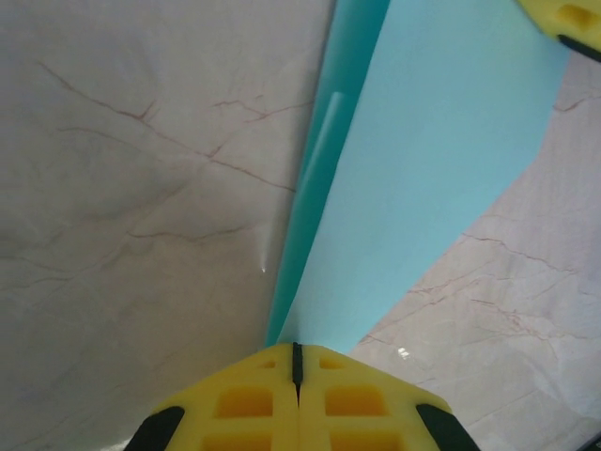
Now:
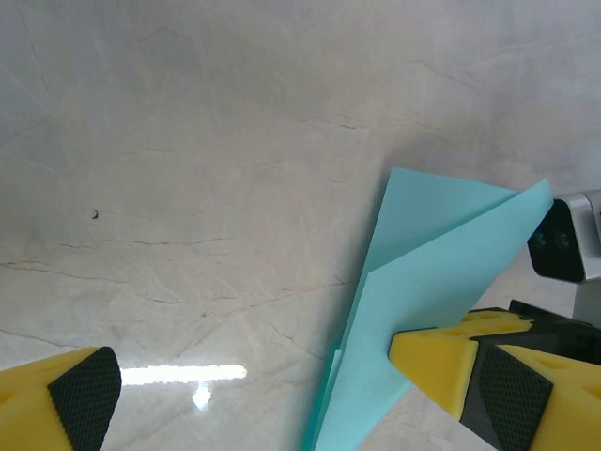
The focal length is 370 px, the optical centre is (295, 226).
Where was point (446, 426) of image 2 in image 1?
[545, 297]
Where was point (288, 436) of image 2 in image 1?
[217, 353]
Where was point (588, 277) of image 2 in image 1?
moved
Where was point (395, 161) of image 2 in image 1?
out of view
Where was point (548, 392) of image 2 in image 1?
on the gripper
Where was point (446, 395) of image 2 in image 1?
moved
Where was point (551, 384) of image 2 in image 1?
on the gripper
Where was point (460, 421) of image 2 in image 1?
moved
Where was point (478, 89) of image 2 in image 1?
out of view
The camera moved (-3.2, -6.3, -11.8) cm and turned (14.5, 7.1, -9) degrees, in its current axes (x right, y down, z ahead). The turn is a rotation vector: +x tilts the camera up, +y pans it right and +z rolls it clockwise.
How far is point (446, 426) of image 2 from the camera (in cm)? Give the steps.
Match in image 1: (545, 297)
Lens distortion: small
Corrected for the turn = (545, 297) rotated by (-14.5, -7.1, 9) degrees = (482, 429)
Shift in x = 482 − 446 = 36 px
Pixels from centre = 482 − 295 = 187 px
Depth = (focal length × move right − pixels from centre × move ahead) / shift = (370 × (-3.2) − 187 × (-11.8)) / 36 = (-1184 − (-2206.6)) / 36 = 1022.6 / 36 = 28.4 cm
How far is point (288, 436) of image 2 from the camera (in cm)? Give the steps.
Match in image 1: (217, 353)
Lens distortion: small
Corrected for the turn = (217, 353) rotated by (-14.5, -7.1, 9) degrees = (123, 457)
Shift in x = 123 − 288 = -165 px
Pixels from centre = 123 − 295 = -172 px
Depth = (focal length × move right − pixels from centre × move ahead) / shift = (370 × (-3.2) − (-172) × (-11.8)) / (-165) = (-1184 − 2029.6) / (-165) = -3213.6 / (-165) = 19.5 cm
